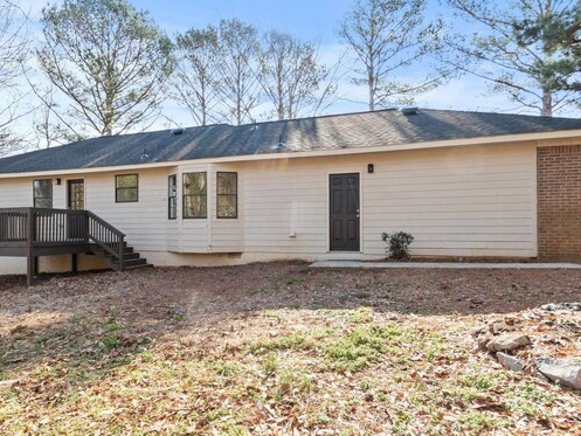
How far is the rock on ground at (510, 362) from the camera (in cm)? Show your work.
Edge pixels: (495, 357), (524, 367)
Physical size ≈ 24.4 cm
Size in pixels = √((524 − 495)² + (367 − 357)²) = 31 px
Focal length ≈ 390 px
Distance from the camera = focal length × physical size / size in pixels = 390 × 24.4 / 31 = 307.0 cm
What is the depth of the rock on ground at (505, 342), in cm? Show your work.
Edge pixels: (485, 345), (530, 339)
Physical size ≈ 38.6 cm
Size in pixels = √((530 − 485)² + (345 − 339)²) = 45 px
Distance from the camera = focal length × physical size / size in pixels = 390 × 38.6 / 45 = 334.5 cm
